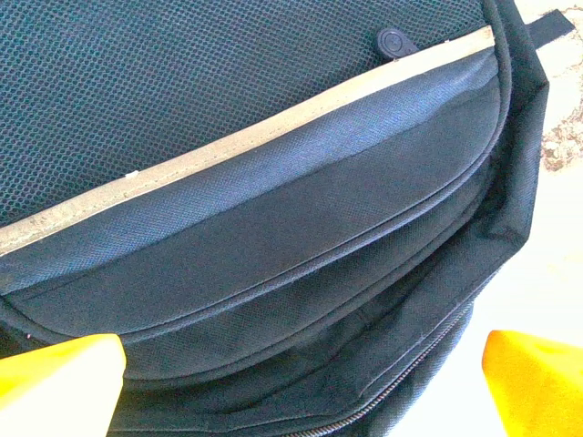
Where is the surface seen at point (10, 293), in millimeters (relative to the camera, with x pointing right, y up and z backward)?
(-97, -25, -120)

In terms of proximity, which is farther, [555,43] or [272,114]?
[555,43]

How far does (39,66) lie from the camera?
0.414 ft

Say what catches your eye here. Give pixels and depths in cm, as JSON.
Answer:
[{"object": "zip", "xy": [393, 384], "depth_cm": 14.1}]

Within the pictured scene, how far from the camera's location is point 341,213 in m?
0.142

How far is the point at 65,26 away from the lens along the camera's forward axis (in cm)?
13.0

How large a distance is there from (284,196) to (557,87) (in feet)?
0.976

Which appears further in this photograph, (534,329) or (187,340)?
(534,329)

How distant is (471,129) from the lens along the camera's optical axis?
160 mm

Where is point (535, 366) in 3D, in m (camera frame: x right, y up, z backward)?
(0.050, -0.031, -0.074)

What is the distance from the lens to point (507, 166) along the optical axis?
0.175 meters

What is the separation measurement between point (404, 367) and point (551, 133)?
0.262 metres

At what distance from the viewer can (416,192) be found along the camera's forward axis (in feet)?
0.489

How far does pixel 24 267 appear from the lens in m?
0.118

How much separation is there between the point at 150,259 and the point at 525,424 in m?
0.118

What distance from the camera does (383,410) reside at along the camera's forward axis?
0.157m

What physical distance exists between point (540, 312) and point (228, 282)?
0.253 metres

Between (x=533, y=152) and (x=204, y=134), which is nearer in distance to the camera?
(x=204, y=134)
